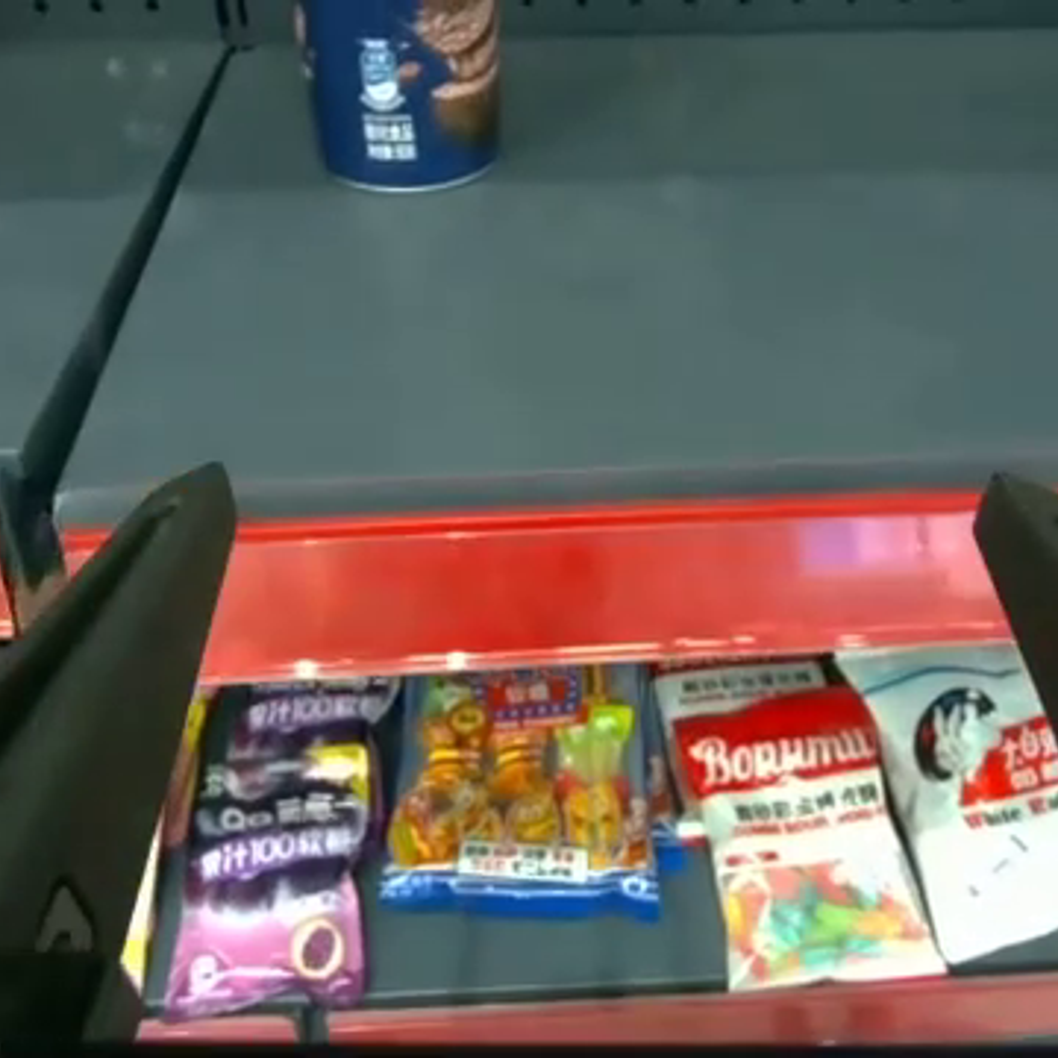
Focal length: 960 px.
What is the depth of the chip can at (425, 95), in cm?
31.5
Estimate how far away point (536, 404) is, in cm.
25.3
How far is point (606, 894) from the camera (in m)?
0.56
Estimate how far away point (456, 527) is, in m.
0.23
